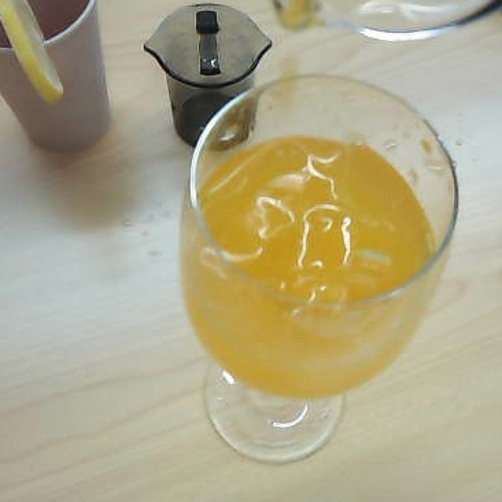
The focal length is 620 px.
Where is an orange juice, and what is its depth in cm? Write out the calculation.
Pixel: (320, 228)
Edge pixels: (309, 137), (309, 395)
Size in the image = 395 − 137 = 258 px
Real size ≈ 7.5 cm
Depth = focal length × real size / size in the image = 620 × 7.5 / 258 = 18.0 cm
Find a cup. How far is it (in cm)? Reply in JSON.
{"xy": [70, 124], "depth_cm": 35.7}
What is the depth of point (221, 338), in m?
0.176
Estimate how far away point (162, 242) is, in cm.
36.4
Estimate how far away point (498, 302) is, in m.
0.360
